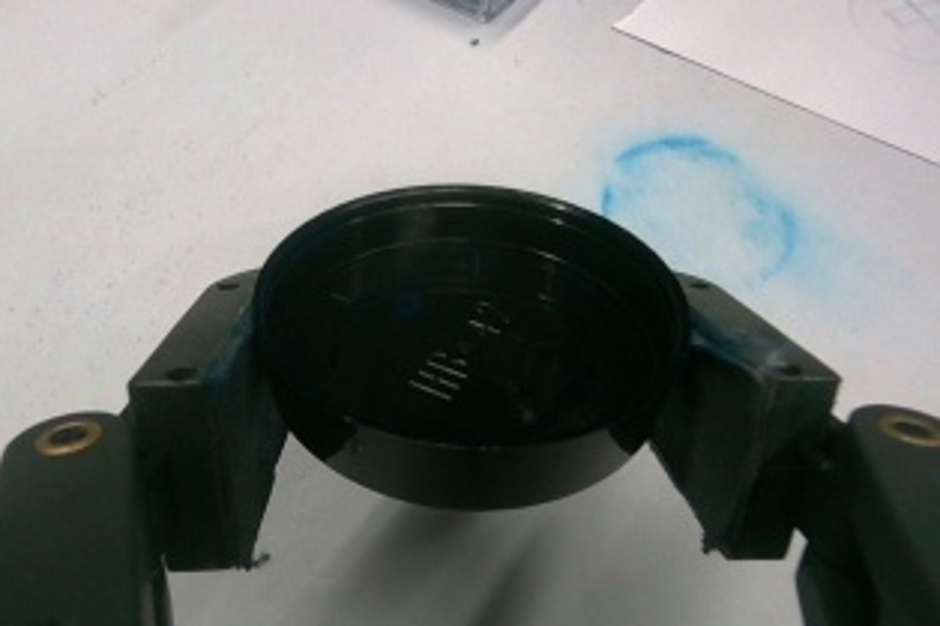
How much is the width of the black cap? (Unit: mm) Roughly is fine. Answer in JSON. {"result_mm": 57}
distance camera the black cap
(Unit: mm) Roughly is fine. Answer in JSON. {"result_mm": 94}
